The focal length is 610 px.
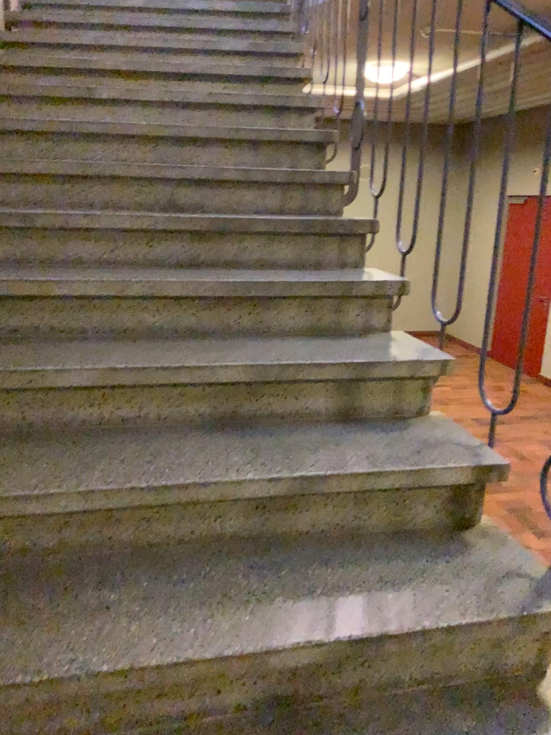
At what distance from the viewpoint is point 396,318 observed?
6.44ft

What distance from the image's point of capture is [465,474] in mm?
1354

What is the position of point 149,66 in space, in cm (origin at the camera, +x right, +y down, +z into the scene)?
(-62, -146, 303)

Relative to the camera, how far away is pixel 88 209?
2.07 meters

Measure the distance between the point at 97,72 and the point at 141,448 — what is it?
2284mm

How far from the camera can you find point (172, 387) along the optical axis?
5.10ft

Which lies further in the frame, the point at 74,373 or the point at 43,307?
the point at 43,307

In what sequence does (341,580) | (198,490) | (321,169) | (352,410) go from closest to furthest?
1. (341,580)
2. (198,490)
3. (352,410)
4. (321,169)

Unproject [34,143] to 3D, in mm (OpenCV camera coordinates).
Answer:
(-921, -828, 2340)

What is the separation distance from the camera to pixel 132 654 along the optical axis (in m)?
0.99

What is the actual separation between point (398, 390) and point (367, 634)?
2.34 feet

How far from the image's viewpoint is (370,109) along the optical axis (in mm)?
2207

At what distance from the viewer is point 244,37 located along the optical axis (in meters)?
3.35

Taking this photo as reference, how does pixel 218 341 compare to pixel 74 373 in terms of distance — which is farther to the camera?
pixel 218 341

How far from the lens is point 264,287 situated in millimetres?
1798

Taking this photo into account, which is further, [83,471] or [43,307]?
[43,307]

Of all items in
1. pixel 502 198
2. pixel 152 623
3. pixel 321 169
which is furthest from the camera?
pixel 321 169

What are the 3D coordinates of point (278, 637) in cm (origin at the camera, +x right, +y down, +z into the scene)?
(1, 48, 105)

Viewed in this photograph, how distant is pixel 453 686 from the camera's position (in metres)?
1.15

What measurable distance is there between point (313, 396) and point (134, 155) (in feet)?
4.30

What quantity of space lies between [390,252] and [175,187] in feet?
2.73

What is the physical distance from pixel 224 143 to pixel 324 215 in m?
0.62

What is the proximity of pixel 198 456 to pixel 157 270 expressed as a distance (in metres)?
0.72
